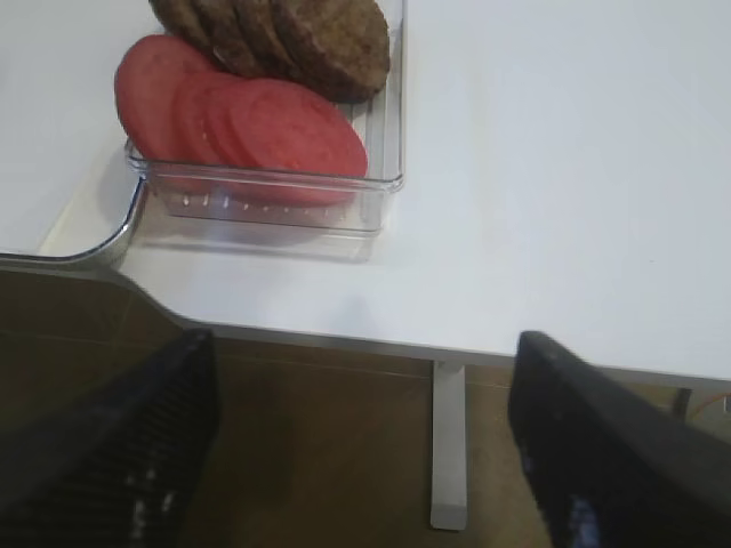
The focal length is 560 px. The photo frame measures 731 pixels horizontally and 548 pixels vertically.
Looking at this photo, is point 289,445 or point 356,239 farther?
point 289,445

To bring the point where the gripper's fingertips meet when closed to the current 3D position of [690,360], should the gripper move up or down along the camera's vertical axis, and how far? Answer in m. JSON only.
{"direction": "down", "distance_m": 0.028}

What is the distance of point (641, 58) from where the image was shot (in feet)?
1.335

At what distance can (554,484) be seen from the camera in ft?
0.330

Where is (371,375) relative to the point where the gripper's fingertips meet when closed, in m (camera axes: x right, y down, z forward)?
(0.007, 0.223, 1.047)

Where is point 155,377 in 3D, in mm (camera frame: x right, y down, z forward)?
(-36, 20, 94)

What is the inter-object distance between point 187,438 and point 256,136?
0.660ft

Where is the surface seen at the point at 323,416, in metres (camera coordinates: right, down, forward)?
(-0.090, 0.320, 1.119)

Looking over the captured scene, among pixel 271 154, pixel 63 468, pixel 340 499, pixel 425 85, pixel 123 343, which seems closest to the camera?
pixel 63 468

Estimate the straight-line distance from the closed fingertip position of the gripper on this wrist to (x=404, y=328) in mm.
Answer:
163

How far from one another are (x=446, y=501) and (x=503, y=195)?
86.8cm

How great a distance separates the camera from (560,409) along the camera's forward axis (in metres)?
0.097

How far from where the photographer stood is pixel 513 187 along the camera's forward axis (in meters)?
0.336

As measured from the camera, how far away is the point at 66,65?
13.92 inches

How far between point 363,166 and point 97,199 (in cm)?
14.6

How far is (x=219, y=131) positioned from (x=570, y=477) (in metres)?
0.232

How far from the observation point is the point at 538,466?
0.108 meters

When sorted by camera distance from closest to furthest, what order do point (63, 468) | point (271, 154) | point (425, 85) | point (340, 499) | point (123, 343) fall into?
point (63, 468) < point (271, 154) < point (425, 85) < point (340, 499) < point (123, 343)

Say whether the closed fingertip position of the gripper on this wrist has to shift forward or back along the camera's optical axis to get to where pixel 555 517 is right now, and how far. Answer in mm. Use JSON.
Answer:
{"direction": "back", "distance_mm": 22}

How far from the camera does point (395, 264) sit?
0.303 metres

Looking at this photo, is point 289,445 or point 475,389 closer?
point 289,445

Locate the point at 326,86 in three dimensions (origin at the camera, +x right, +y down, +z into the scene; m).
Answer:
(-0.025, -0.101, 0.330)

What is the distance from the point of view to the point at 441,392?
1148mm

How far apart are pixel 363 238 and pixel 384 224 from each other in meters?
0.015

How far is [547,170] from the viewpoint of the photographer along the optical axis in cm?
34.5

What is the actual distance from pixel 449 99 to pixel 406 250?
0.123 metres

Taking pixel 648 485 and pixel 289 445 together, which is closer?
pixel 648 485
